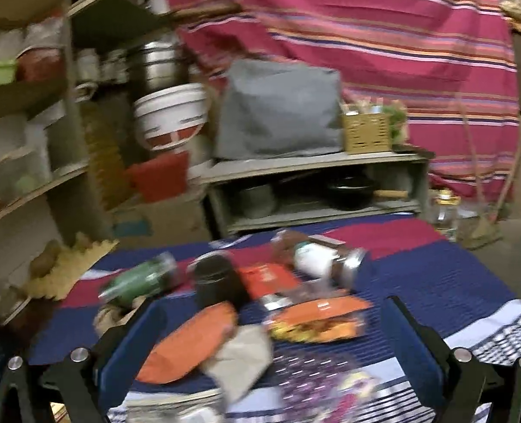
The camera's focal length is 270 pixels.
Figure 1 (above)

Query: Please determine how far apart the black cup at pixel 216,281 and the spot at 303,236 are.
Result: Around 0.148 meters.
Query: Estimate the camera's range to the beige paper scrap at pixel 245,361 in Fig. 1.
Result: Roughly 0.238 meters from the viewpoint.
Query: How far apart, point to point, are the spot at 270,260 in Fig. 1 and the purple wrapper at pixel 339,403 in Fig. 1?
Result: Straight line: 0.261 meters.
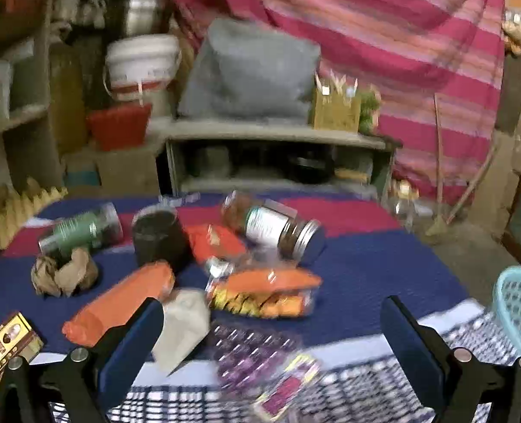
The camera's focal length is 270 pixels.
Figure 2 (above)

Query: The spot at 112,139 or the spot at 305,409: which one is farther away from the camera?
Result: the spot at 112,139
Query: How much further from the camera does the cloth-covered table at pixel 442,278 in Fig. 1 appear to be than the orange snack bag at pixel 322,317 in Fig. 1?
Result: Around 0.058 meters, I think.
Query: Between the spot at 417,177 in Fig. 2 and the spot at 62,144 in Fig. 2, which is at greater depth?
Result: The spot at 417,177 in Fig. 2, by depth.
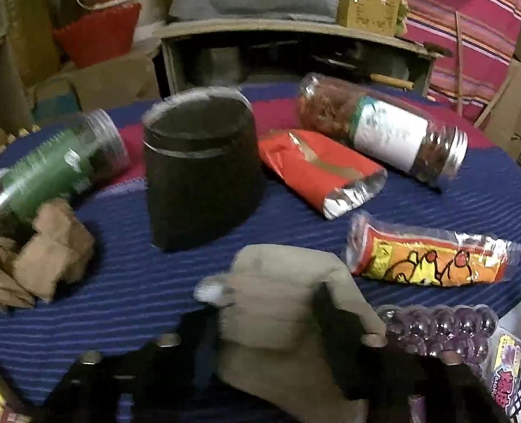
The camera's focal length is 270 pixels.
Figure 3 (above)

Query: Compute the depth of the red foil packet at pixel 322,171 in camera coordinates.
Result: It's about 0.172 meters away.
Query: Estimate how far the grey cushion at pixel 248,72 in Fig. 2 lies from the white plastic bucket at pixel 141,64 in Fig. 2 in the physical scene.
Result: 0.395 meters
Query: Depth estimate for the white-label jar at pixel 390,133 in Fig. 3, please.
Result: That's 0.182 meters.
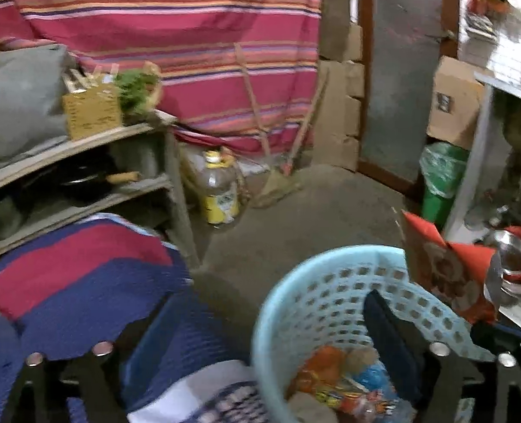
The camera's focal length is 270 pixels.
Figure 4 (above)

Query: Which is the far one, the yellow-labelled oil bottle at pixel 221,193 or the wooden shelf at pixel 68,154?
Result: The yellow-labelled oil bottle is farther.
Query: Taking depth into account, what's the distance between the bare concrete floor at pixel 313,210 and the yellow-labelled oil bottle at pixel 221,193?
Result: Roughly 0.475 meters.
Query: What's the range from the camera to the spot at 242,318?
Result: Depth: 0.816 meters.
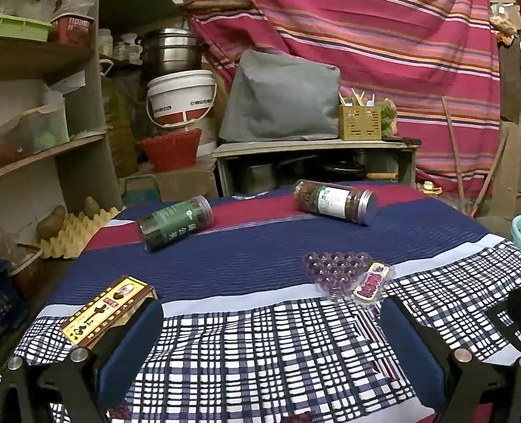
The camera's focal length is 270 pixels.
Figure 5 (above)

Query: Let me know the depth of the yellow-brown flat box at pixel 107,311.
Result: Maybe 0.247 meters.
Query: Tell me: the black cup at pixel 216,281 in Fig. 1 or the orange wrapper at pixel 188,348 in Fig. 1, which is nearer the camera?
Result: The orange wrapper.
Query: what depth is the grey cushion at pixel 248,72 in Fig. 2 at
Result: Its depth is about 0.773 meters.
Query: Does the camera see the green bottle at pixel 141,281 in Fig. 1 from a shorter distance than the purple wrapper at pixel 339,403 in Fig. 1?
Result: nope
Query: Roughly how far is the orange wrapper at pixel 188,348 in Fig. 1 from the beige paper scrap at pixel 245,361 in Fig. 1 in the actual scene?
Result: Close to 0.066 meters.
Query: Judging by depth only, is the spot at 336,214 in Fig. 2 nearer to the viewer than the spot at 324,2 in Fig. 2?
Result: yep
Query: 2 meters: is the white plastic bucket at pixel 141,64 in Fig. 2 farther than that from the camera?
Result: nope
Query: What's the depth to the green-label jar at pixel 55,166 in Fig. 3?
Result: It's 0.149 meters away.
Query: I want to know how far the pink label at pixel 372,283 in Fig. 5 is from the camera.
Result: It's 0.272 meters away.
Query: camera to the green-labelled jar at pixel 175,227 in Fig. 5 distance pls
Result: The depth is 0.424 meters.
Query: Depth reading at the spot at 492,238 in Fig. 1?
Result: Roughly 1.043 meters.
